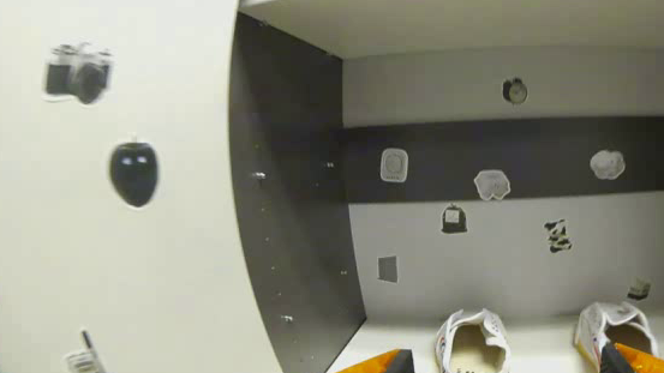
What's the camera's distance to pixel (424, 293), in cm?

54 centimeters

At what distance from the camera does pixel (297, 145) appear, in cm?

44 centimeters

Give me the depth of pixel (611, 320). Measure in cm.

29 centimeters

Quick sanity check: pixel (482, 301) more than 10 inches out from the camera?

Yep

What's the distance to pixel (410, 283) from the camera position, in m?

0.55 meters

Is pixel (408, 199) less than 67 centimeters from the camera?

Yep

